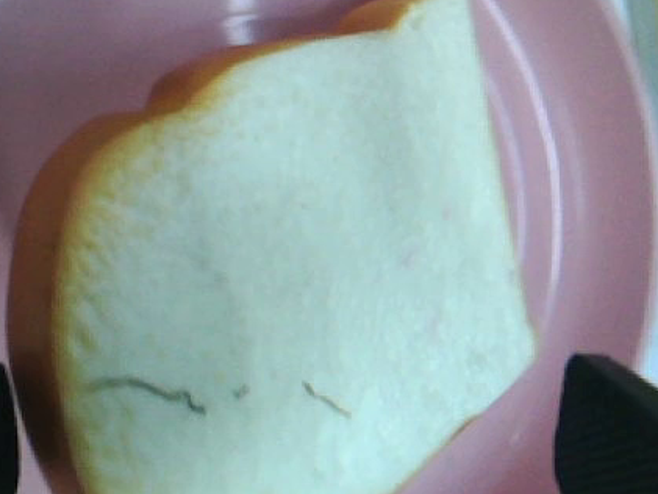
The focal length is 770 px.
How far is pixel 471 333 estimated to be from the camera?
0.176 metres

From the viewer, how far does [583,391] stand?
0.379ft

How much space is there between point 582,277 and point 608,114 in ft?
0.156

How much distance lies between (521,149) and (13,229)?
134 mm

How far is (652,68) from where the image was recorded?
0.804 ft

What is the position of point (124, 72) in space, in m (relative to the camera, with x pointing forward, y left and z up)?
(0.166, 0.045, 0.038)

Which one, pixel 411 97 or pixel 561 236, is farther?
pixel 561 236

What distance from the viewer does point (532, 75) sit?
8.24 inches

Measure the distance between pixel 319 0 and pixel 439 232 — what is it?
64 millimetres

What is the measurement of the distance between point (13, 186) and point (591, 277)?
159 millimetres

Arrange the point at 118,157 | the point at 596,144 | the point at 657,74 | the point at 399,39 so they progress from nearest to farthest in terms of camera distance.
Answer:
the point at 118,157 < the point at 399,39 < the point at 596,144 < the point at 657,74

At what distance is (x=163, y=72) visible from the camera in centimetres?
16.9

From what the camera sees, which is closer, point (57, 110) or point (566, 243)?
point (57, 110)

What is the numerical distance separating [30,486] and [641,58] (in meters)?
0.211

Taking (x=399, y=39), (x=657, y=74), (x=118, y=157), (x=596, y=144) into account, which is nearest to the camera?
(x=118, y=157)

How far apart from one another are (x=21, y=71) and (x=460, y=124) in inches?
3.63

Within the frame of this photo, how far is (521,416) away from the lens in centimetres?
23.2

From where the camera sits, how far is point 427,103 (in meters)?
0.159

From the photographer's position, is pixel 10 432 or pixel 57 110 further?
pixel 57 110

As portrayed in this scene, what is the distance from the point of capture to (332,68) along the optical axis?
143mm

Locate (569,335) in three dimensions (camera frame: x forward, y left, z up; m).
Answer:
(0.230, -0.069, -0.025)

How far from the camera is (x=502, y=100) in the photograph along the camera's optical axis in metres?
0.209

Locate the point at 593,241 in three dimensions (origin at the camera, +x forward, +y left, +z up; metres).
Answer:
(0.225, -0.075, 0.002)
